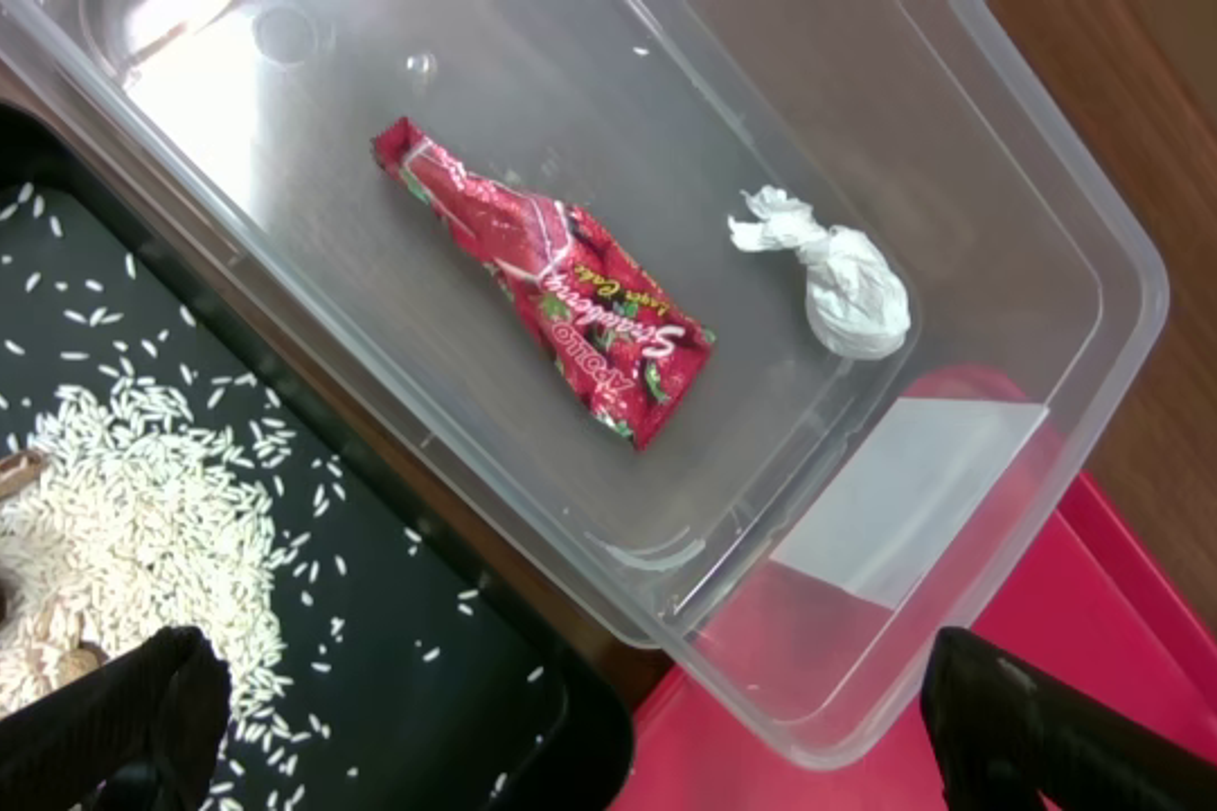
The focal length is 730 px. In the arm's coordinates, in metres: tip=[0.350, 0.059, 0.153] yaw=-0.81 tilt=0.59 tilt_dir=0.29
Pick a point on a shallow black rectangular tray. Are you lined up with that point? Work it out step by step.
Shallow black rectangular tray: at (447, 724)
Spot straight below the gripper: (432, 534)
Offset right in the image ~ 0.007 m
Offset up in the image ~ -0.064 m
Image right, in the arm's axes = (cos(yaw), sin(yaw)) = (cos(-0.81), sin(-0.81)) = (0.689, -0.724)
Image up, in the arm's axes = (-sin(yaw), cos(yaw)) = (0.724, 0.689)
Move = offset right * image right + offset up * image up = 0.007 * (0.689, -0.724) + (-0.064) * (0.724, 0.689) = (-0.042, -0.049) m
Goal = tip + move = (0.350, 0.059) + (-0.042, -0.049) = (0.308, 0.010) m
Length of the move = sqrt((-0.042)**2 + (-0.049)**2) = 0.065 m
Lined up (within 0.02 m)? 0.065 >= 0.02, so no
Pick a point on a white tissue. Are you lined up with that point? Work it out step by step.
White tissue: at (857, 302)
Spot straight below the gripper: (432, 534)
Offset right in the image ~ 0.148 m
Offset up in the image ~ 0.084 m
Image right, in the arm's axes = (cos(yaw), sin(yaw)) = (cos(-0.81), sin(-0.81)) = (0.689, -0.724)
Image up, in the arm's axes = (-sin(yaw), cos(yaw)) = (0.724, 0.689)
Move = offset right * image right + offset up * image up = 0.148 * (0.689, -0.724) + 0.084 * (0.724, 0.689) = (0.163, -0.049) m
Goal = tip + move = (0.350, 0.059) + (0.163, -0.049) = (0.513, 0.010) m
Length of the move = sqrt(0.163**2 + (-0.049)**2) = 0.170 m
Lined up (within 0.02 m)? 0.170 >= 0.02, so no
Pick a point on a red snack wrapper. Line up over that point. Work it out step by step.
Red snack wrapper: at (627, 345)
Spot straight below the gripper: (432, 534)
Offset right in the image ~ 0.066 m
Offset up in the image ~ 0.066 m
Image right, in the arm's axes = (cos(yaw), sin(yaw)) = (cos(-0.81), sin(-0.81)) = (0.689, -0.724)
Image up, in the arm's axes = (-sin(yaw), cos(yaw)) = (0.724, 0.689)
Move = offset right * image right + offset up * image up = 0.066 * (0.689, -0.724) + 0.066 * (0.724, 0.689) = (0.093, -0.002) m
Goal = tip + move = (0.350, 0.059) + (0.093, -0.002) = (0.443, 0.057) m
Length of the move = sqrt(0.093**2 + (-0.002)**2) = 0.093 m
Lined up to begin with (within 0.02 m)? 0.093 >= 0.02, so no
